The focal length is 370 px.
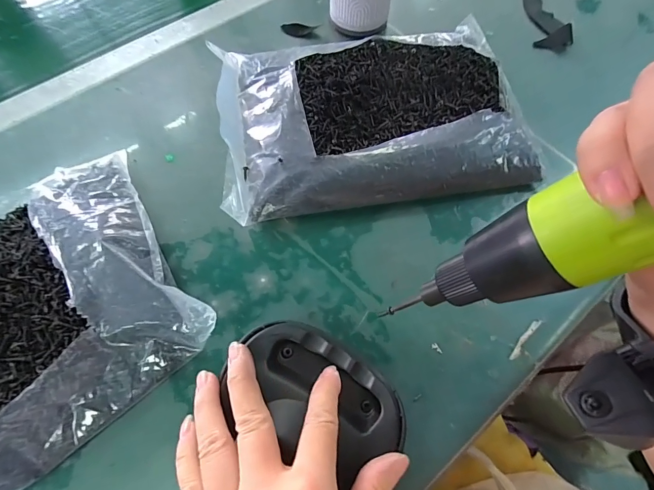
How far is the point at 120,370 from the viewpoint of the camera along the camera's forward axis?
273 millimetres

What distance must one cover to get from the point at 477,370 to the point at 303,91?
29.6 centimetres

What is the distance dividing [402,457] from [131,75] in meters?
0.45

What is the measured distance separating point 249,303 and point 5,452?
0.601 ft

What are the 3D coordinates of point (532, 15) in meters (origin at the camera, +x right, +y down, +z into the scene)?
(0.259, -0.289, 0.469)

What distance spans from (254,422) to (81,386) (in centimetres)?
15.3

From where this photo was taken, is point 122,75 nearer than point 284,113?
No

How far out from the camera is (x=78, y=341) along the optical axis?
0.27 m

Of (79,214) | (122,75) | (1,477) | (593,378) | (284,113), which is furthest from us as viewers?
(122,75)

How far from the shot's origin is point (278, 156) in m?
0.34

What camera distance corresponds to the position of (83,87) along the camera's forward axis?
40.4 centimetres

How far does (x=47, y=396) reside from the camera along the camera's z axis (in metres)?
0.26

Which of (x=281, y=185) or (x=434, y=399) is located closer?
(x=434, y=399)

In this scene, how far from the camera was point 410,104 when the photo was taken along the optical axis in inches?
14.86

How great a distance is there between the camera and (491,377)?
29.0 centimetres

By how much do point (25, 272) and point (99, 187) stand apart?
0.291ft

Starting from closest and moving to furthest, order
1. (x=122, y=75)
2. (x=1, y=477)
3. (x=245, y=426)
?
(x=245, y=426), (x=1, y=477), (x=122, y=75)

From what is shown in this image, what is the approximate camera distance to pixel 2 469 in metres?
0.24

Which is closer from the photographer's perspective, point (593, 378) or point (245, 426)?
point (593, 378)

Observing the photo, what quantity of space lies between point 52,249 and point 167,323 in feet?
0.36

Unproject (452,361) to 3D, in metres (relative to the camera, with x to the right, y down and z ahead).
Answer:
(0.099, 0.092, 0.296)

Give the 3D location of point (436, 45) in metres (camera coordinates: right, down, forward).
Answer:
(0.120, -0.218, 0.408)

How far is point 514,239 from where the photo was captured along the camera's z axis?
145 millimetres
